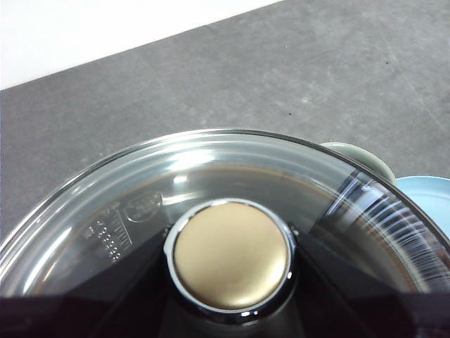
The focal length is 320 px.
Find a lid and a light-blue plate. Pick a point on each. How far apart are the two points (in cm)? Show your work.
Lid: at (124, 203), depth ~ 16.8 cm
Light-blue plate: at (429, 190), depth ~ 34.7 cm
Gap in the image plane ~ 27.1 cm
Depth gap = 34.7 - 16.8 = 17.9 cm
Distance = sqrt(gap in the image plane**2 + depth gap**2) = sqrt(27.1**2 + 17.9**2) = 32.5 cm
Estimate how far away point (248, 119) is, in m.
0.442
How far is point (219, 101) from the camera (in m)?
0.467
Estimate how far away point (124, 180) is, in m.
0.171
